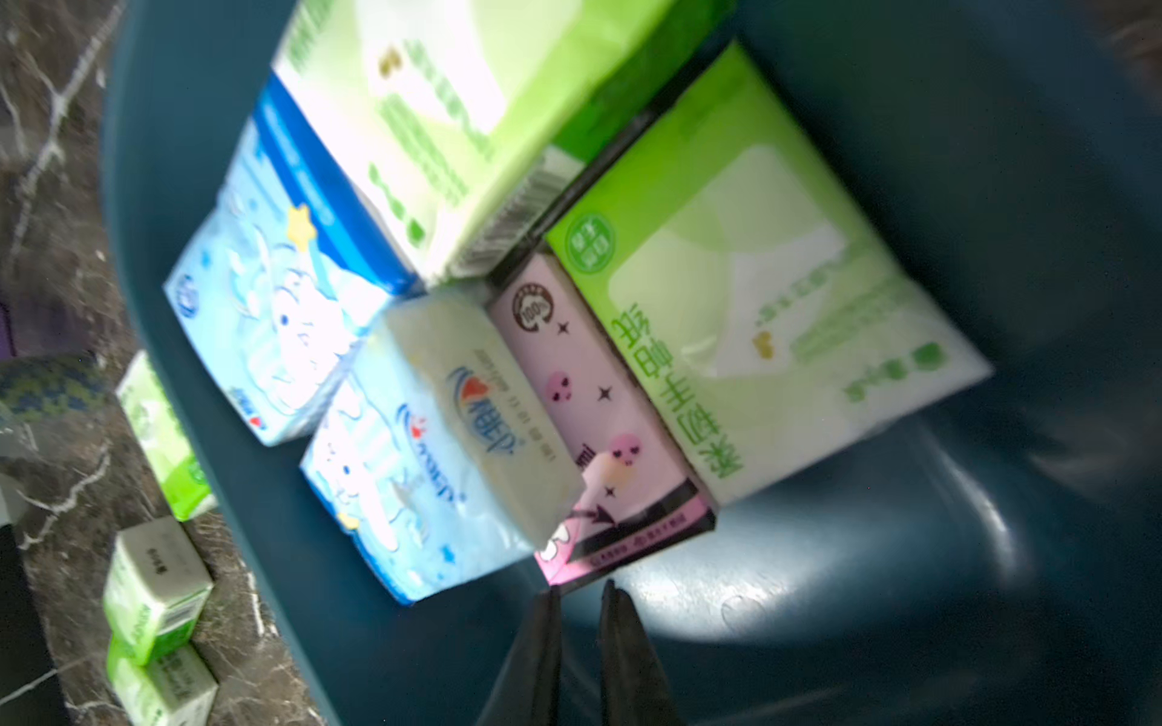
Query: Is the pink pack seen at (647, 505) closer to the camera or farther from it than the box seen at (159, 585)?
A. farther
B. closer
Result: B. closer
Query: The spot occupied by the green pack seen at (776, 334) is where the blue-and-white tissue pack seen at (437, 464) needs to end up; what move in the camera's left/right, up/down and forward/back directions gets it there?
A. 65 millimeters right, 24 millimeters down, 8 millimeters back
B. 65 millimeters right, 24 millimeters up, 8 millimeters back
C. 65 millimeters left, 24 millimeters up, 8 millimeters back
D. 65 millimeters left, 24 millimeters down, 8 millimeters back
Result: B. 65 millimeters right, 24 millimeters up, 8 millimeters back
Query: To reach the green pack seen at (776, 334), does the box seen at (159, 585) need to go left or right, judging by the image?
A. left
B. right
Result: B. right
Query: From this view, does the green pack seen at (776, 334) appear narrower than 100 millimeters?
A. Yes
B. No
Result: A. Yes
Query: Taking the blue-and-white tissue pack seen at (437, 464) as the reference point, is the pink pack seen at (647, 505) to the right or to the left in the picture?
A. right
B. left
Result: A. right
